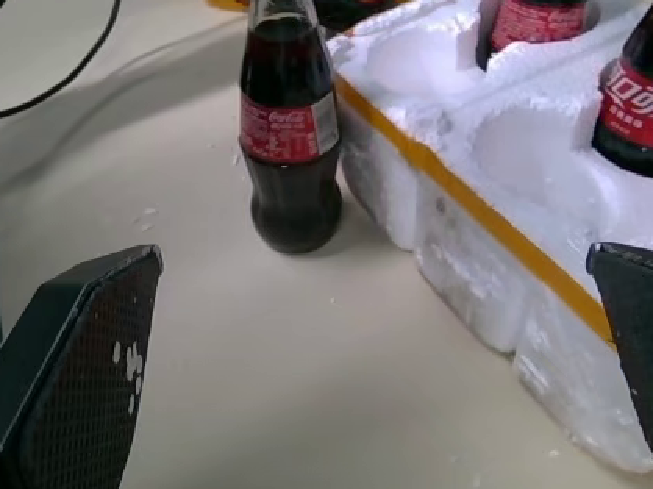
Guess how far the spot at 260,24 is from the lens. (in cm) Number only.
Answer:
28
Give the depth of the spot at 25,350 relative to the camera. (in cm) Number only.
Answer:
6
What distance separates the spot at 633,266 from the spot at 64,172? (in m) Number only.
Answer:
0.41
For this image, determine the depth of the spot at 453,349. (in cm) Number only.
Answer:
33
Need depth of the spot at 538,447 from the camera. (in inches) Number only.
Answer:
12
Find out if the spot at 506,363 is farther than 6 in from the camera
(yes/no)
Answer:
yes
